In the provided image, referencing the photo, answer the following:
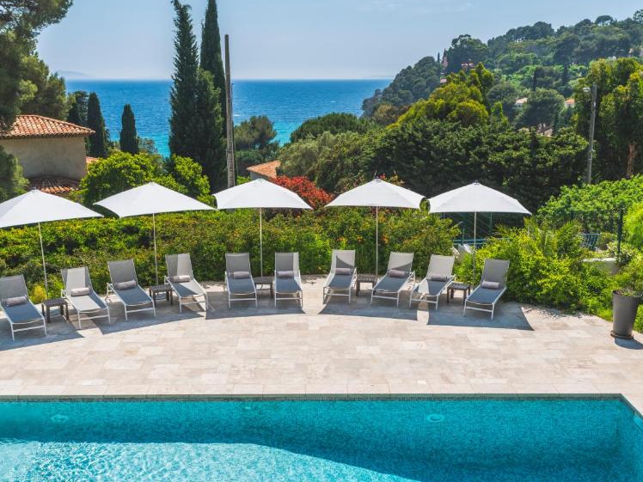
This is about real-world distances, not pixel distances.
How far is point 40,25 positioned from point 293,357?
18.4 metres

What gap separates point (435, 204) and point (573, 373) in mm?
4633

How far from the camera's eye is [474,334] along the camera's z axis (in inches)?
409

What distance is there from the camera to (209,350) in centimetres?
969

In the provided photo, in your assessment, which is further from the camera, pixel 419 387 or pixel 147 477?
pixel 419 387

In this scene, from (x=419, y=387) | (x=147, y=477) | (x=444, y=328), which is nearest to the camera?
(x=147, y=477)

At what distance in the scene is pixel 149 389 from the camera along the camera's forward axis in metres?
8.25

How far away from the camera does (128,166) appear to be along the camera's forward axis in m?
22.5

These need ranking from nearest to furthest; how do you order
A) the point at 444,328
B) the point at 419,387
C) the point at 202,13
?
the point at 419,387, the point at 444,328, the point at 202,13

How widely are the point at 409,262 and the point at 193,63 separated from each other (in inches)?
1002

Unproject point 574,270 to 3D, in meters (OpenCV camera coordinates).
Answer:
(5.01, 0.58, 12.10)

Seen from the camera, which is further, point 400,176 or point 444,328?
point 400,176

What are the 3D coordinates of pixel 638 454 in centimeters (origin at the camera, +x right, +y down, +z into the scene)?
(370, 250, 712)

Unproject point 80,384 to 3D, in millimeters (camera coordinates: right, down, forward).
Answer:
(-3341, 1989, 8396)

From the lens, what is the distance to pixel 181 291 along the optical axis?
463 inches

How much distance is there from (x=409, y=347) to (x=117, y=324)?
5.25 meters

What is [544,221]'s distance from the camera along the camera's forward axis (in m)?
13.3

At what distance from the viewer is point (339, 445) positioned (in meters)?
7.52

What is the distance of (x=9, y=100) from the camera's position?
72.9 feet

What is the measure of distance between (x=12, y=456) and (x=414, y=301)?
7.71 m

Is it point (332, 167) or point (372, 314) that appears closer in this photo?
point (372, 314)

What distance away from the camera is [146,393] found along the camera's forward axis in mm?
8115

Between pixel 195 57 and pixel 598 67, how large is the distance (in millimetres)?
22747
